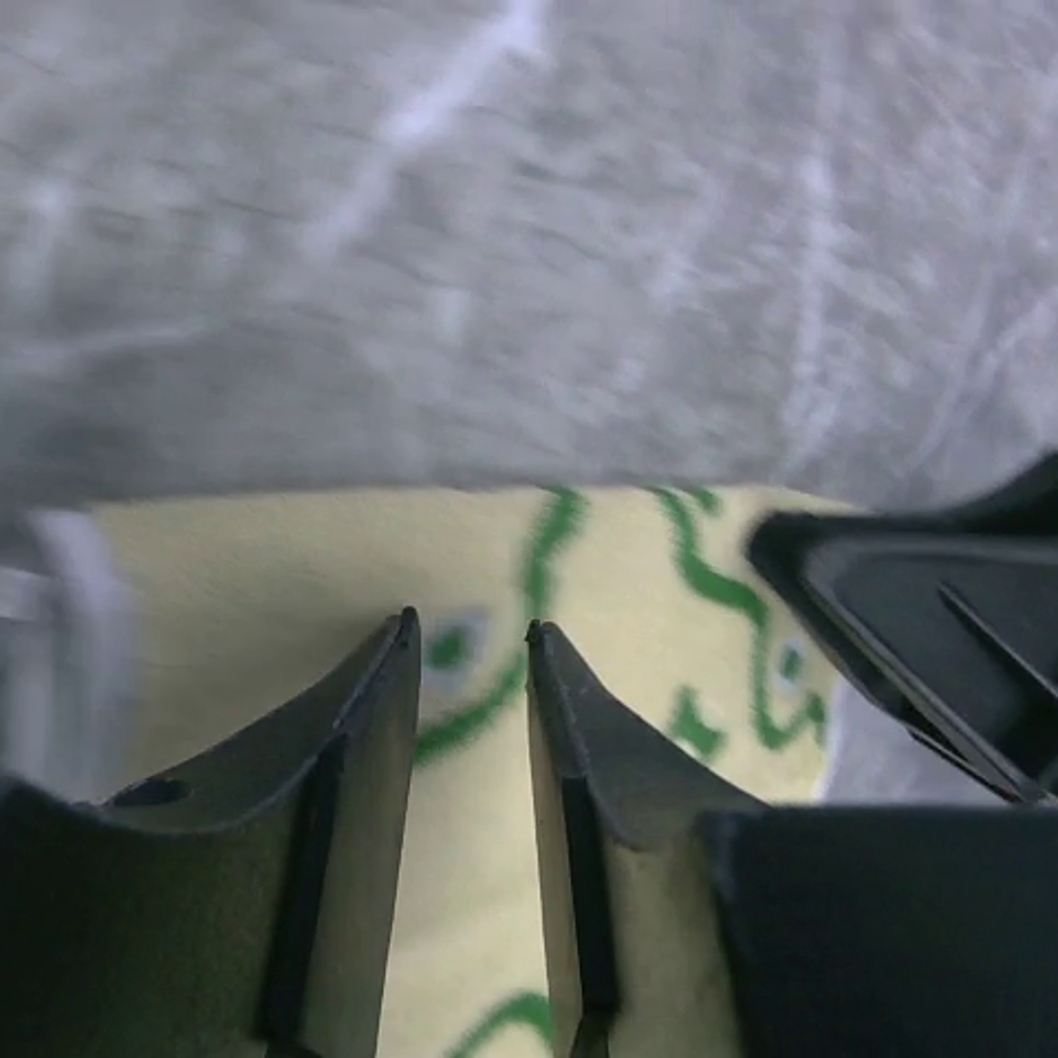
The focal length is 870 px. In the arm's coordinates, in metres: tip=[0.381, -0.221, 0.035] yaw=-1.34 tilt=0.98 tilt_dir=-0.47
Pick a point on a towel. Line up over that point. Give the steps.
Towel: at (256, 589)
Going straight down, the gripper lands at: (393, 608)
Gap right in the image ≈ -0.027 m
Gap up in the image ≈ 0.008 m
Image right, in the arm's axes = (cos(yaw), sin(yaw)) = (cos(-1.34), sin(-1.34)) = (0.229, -0.973)
Image up, in the arm's axes = (-sin(yaw), cos(yaw)) = (0.973, 0.229)
Move = gap right × image right + gap up × image up = -0.027 × (0.229, -0.973) + 0.008 × (0.973, 0.229) = (0.002, 0.028) m
Target = tip + move = (0.381, -0.221) + (0.002, 0.028) = (0.383, -0.193) m
Length of the move = √(0.002² + 0.028²) = 0.028 m
Lined up before the move (within 0.02 m)? 0.028 ≥ 0.02, so no
